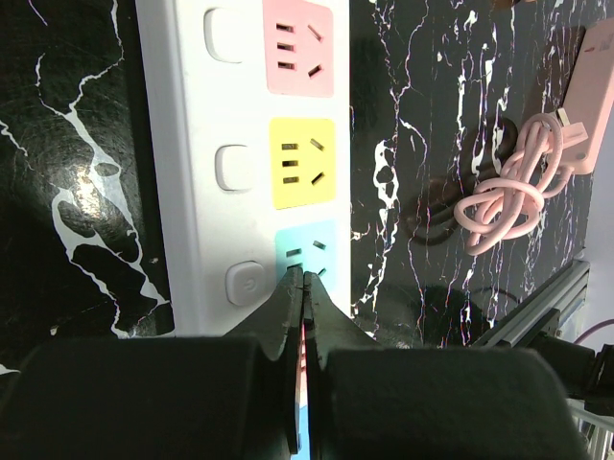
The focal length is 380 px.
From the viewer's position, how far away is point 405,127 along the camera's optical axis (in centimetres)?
24.1

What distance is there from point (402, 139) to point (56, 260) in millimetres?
199

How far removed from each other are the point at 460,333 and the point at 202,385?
358 millimetres

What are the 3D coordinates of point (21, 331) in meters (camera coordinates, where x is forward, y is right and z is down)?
(0.118, -0.092, 0.031)

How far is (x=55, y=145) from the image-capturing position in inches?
4.61

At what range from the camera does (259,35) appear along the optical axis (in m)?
0.124

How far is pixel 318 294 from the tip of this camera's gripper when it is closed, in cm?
3.3

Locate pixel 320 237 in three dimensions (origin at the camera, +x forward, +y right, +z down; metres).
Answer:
(0.160, 0.005, 0.002)

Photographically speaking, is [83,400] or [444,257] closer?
[83,400]

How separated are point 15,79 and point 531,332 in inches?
22.40

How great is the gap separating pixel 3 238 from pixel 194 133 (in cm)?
6.6

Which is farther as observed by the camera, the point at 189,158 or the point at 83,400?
the point at 189,158

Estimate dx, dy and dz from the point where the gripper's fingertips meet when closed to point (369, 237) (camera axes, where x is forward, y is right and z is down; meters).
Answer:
(0.084, 0.040, -0.017)

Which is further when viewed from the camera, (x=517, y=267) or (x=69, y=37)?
(x=517, y=267)

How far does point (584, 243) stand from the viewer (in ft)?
2.258

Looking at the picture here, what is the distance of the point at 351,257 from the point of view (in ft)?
0.733

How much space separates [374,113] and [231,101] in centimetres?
11.9

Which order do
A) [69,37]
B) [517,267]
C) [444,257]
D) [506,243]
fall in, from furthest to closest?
[517,267] → [506,243] → [444,257] → [69,37]

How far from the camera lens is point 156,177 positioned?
13.4 cm

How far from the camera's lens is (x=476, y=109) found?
303 mm

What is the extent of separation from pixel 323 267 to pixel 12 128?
4.65 inches

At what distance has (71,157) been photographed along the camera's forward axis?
121mm

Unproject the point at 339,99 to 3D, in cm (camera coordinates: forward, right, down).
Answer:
(15.5, 1.3, -5.6)

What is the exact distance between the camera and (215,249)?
0.415 ft

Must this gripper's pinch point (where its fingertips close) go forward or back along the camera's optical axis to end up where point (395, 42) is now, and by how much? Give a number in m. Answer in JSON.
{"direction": "forward", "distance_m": 0.073}

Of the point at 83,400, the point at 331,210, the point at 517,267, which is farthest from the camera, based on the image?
the point at 517,267

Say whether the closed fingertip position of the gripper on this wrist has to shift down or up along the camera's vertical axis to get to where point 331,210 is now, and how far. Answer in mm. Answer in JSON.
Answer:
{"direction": "up", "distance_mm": 29}
